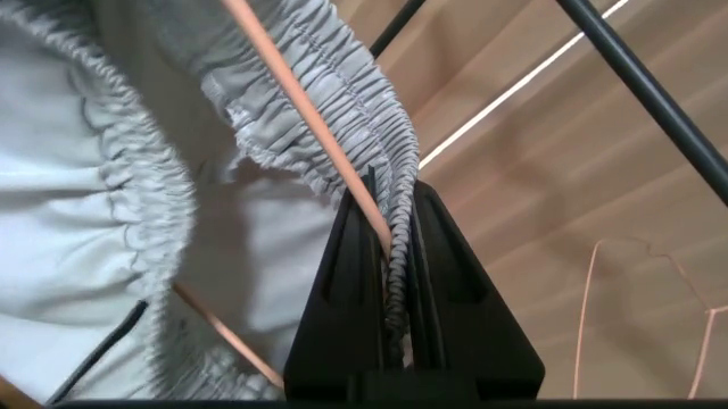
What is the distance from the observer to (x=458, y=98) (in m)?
0.745

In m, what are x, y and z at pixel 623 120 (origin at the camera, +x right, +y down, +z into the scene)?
(0.411, -0.137, 0.580)

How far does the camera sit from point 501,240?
772 mm

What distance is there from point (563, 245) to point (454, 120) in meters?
0.323

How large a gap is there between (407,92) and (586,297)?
0.557 metres

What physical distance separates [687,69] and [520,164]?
271 mm

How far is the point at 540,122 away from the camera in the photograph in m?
0.662

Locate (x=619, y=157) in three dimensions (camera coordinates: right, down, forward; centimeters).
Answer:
(41.5, -8.2, 59.8)

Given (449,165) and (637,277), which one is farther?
(449,165)

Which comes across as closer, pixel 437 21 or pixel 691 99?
pixel 691 99

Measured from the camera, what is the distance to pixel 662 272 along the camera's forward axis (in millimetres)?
607

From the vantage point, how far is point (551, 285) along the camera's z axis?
0.730m

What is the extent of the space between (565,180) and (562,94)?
15.0cm

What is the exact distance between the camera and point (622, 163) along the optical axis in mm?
598

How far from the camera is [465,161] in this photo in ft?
2.543

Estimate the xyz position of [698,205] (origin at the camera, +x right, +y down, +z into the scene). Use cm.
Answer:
(50.6, -0.3, 55.4)

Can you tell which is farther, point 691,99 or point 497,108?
point 497,108

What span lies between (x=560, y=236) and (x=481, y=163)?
205 millimetres

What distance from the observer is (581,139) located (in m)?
0.626

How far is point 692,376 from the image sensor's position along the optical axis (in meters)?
0.628

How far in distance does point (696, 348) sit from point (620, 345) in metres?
0.108
